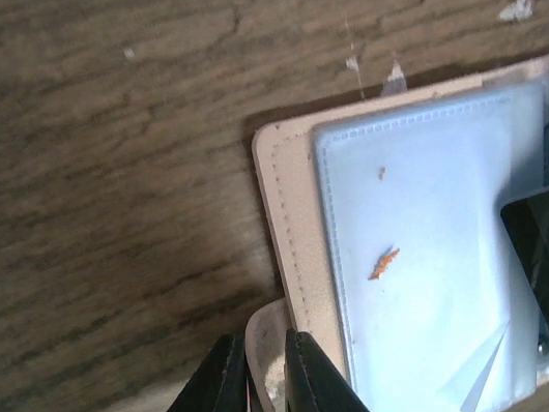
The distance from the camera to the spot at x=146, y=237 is 9 centimetres.
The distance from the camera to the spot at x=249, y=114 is 9 centimetres.
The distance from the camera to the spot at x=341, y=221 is 10 centimetres.
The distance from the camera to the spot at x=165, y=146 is 8 centimetres.
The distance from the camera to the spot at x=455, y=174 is 10 centimetres.
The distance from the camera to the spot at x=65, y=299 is 8 centimetres.
